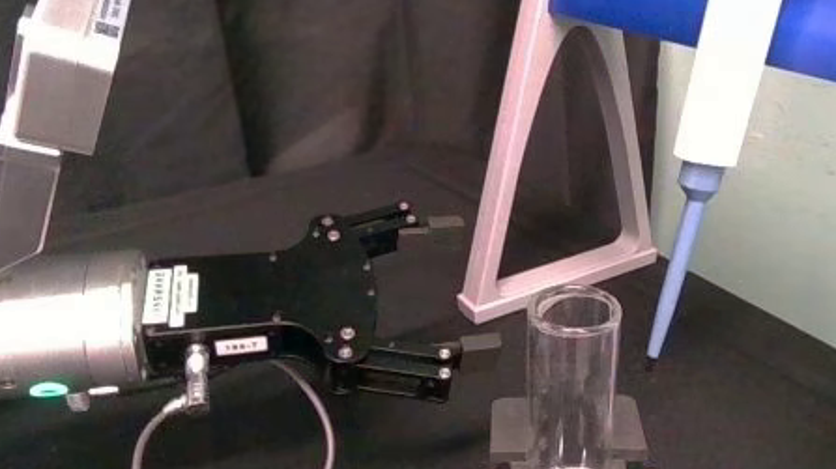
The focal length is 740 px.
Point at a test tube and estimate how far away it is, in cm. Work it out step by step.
Pixel: (573, 320)
Endpoints: (532, 427), (610, 427)
Size in pixels = 610 - 532 = 78 px
True size ≈ 1.5 cm
Distance from the camera = focal length · true size / size in pixels = 740 · 1.5 / 78 = 14.2 cm
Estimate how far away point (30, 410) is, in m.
0.423
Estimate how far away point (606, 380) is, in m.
0.143
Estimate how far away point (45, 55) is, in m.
0.207
